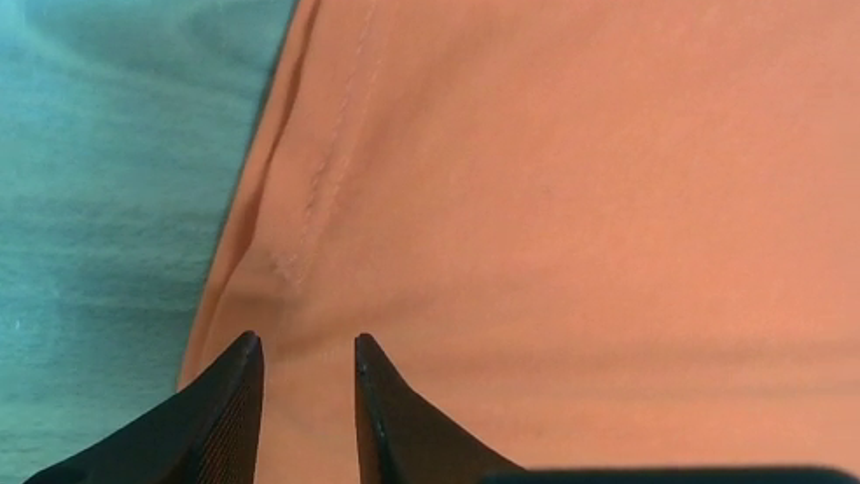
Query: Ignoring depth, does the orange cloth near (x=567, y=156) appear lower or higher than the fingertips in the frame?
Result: Higher.
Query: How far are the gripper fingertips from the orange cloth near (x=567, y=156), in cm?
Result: About 8.5 cm.
